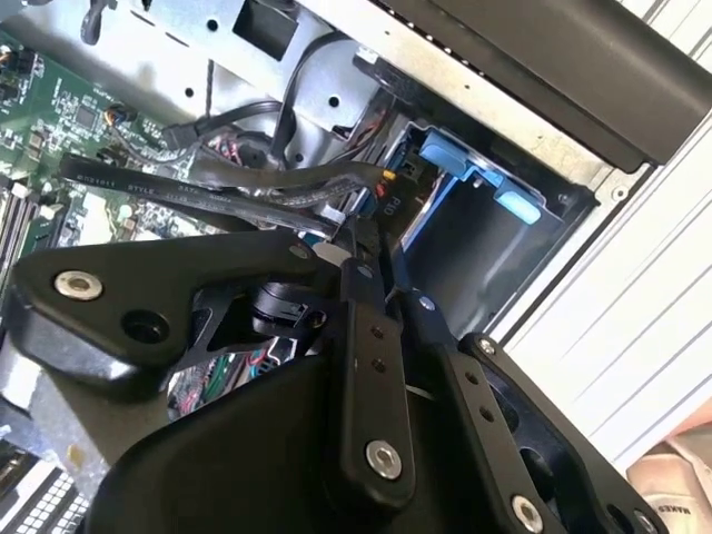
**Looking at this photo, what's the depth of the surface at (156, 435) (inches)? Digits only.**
2.4

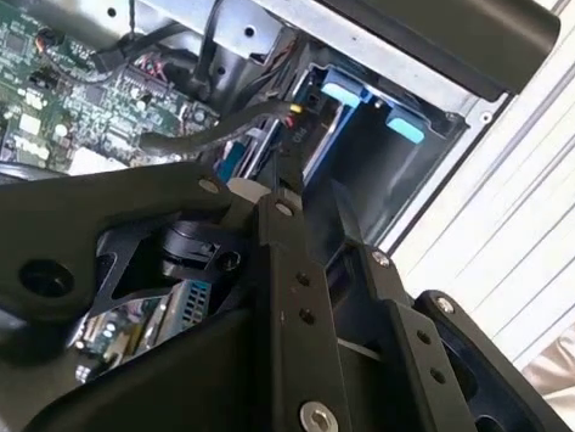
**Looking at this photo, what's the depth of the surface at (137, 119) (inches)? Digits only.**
13.6

